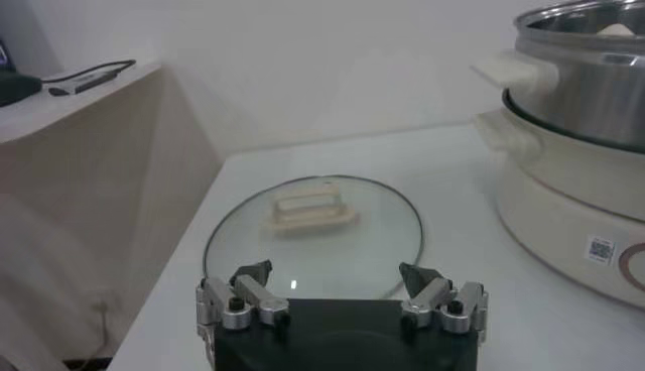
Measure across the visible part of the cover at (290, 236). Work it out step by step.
Physical span ≈ 28.1 cm
Endpoints: (211, 235), (422, 238)
Span in the image = sqrt((422 - 211)^2 + (238 - 235)^2) = 211 px
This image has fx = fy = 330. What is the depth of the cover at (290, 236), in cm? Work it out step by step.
Distance from the camera = focal length * physical span / span in the image = 330 * 28.1 / 211 = 43.9 cm
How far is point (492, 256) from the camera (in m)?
0.358
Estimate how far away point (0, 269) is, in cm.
88.5
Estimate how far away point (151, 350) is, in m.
0.324
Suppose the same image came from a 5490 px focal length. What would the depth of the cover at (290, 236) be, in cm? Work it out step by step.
Distance from the camera = focal length * physical span / span in the image = 5490 * 28.1 / 211 = 731.1 cm
